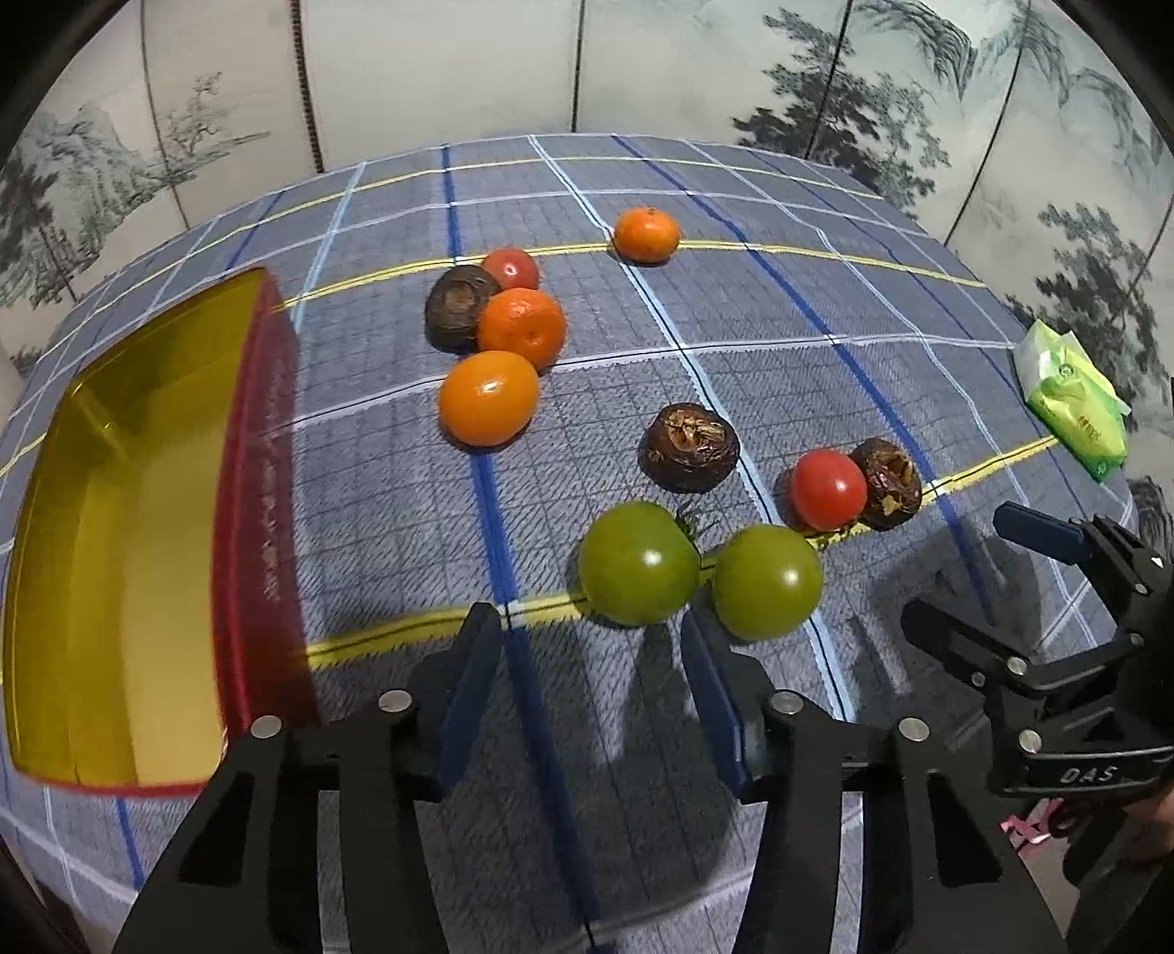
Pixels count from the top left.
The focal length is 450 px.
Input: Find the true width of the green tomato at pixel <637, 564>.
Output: approx. 3.3 cm
